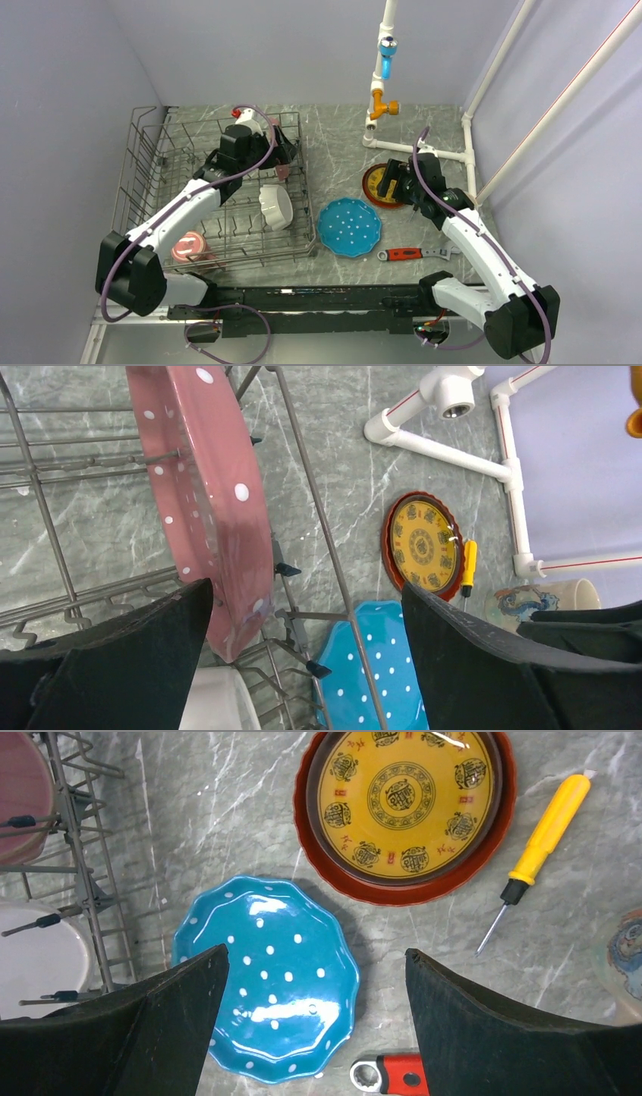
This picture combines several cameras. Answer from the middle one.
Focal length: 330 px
left or right of the jaws: the pink scalloped plate @ column 215, row 502
Use a full sentence.
=> Horizontally, the pink scalloped plate @ column 215, row 502 is offset from the gripper to the left.
